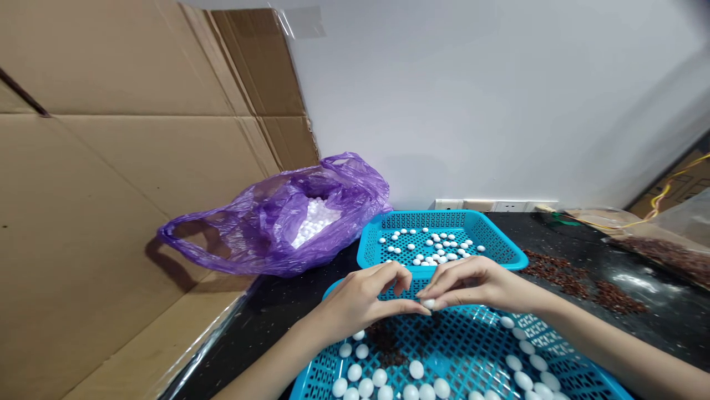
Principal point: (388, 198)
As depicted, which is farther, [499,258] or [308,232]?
[308,232]

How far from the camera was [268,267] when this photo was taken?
0.277 metres

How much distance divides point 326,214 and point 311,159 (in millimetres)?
192

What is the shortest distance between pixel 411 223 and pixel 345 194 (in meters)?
0.198

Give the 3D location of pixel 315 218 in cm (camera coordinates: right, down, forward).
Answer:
(-18.5, 6.8, 45.1)

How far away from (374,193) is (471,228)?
0.272 metres

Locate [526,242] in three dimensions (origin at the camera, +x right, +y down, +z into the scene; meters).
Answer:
(0.320, 0.134, 0.410)

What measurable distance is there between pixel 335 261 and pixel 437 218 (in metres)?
0.274

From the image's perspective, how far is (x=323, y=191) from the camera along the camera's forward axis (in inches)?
20.30

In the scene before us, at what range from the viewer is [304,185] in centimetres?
46.8

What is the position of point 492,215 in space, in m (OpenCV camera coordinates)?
(0.313, 0.065, 0.532)

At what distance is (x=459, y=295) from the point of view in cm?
18.3

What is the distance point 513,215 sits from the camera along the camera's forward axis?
1.814 feet

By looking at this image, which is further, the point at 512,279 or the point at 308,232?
the point at 308,232

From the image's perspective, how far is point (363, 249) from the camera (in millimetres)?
327

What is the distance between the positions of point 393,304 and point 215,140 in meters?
0.511

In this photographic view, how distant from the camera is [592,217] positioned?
1.531 ft

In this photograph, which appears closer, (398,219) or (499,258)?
(499,258)

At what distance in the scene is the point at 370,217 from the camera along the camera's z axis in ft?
1.079

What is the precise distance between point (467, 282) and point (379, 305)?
107 mm

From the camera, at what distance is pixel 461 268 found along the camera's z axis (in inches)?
7.55
